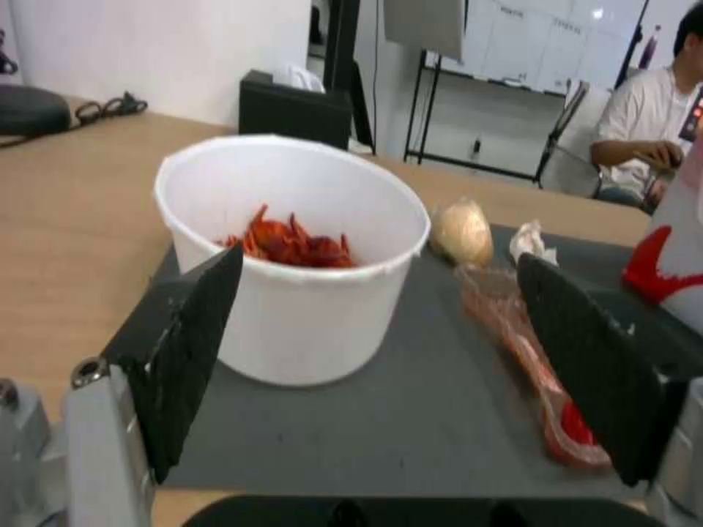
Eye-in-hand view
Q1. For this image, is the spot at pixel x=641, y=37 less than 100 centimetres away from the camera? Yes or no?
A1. No.

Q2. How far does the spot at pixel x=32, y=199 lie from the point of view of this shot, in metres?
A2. Around 0.393 metres.

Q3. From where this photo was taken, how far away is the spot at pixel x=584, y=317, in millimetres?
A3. Around 87 millimetres.

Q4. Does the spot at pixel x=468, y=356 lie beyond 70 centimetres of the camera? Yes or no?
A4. No.

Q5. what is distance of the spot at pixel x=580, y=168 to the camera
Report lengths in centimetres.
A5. Around 202.5 centimetres.

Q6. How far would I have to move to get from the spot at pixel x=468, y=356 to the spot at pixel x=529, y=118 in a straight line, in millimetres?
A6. Around 3344 millimetres.

